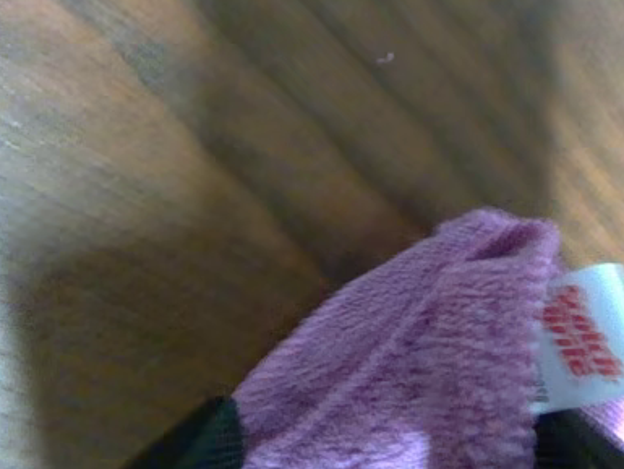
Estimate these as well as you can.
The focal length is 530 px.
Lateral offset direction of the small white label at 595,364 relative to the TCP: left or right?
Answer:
right
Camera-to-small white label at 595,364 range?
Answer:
9.1 centimeters
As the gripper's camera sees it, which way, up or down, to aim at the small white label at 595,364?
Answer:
up
